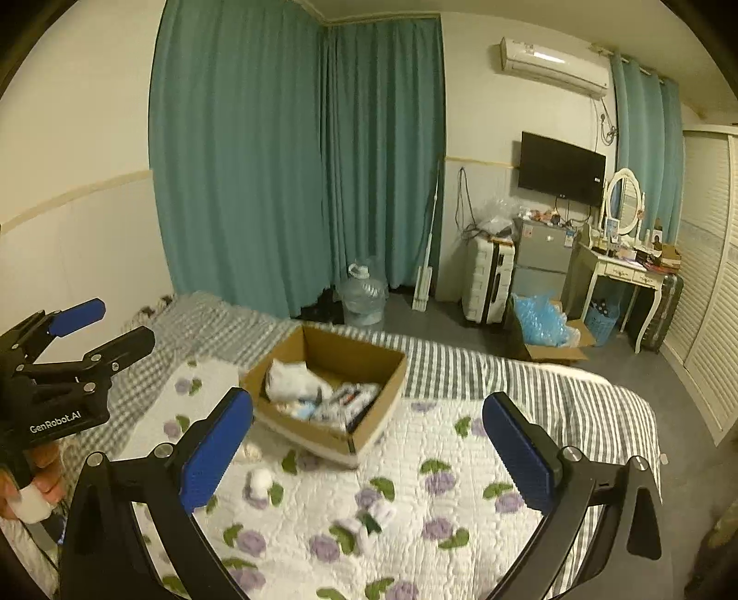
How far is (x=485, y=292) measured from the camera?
1.77 meters

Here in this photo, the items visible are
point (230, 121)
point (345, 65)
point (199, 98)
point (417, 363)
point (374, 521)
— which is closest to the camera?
point (374, 521)

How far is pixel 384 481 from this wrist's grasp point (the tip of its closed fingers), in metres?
0.34

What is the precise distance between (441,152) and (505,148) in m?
0.49

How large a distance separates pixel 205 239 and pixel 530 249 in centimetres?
181.6

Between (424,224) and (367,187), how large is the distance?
0.54 m

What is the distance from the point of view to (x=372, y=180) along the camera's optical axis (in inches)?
82.10

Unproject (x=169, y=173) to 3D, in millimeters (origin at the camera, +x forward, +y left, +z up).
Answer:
(787, 750, 515)

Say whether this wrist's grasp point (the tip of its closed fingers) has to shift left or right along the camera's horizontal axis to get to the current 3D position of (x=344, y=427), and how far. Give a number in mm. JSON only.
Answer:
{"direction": "left", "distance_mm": 34}

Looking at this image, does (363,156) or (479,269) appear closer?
(479,269)

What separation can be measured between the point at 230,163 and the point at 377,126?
4.162 feet

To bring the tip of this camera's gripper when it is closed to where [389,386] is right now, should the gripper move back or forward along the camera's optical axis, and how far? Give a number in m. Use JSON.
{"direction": "forward", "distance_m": 0.280}

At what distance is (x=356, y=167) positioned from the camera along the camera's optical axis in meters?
2.05

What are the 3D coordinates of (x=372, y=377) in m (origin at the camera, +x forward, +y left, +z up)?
(0.524, -0.009, -0.127)

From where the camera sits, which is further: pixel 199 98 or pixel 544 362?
pixel 544 362

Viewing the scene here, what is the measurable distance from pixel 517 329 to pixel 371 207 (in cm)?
143.9

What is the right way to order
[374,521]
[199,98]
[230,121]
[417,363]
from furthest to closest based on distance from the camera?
[230,121] > [199,98] > [417,363] > [374,521]

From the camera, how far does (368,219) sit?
2.25m

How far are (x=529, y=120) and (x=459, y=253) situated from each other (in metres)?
1.22

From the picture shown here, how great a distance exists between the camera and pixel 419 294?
2190 mm

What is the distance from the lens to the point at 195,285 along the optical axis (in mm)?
1059

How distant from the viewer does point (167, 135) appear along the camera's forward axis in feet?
2.33

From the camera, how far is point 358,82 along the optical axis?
5.576 ft

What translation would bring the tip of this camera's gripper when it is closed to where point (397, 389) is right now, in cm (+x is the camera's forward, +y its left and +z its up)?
(31.6, -4.6, -9.2)

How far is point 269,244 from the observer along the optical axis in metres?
1.55

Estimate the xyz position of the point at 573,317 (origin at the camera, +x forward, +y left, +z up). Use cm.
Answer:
(177.2, -157.0, -6.0)
